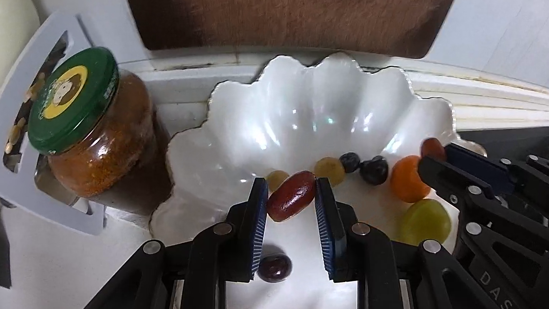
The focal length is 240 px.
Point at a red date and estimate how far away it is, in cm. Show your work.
Position in the image: (297, 192)
Endpoints: (269, 215), (315, 176)
Size in pixels = sqrt((315 - 269)**2 + (215 - 176)**2) = 60 px
True size ~ 3.0 cm
Distance = focal length * true size / size in pixels = 240 * 3.0 / 60 = 12.0 cm
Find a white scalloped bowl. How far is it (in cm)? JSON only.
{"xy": [298, 115], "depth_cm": 23.6}
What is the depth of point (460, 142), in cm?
19.0
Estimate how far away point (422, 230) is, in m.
0.159
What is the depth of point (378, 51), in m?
0.194
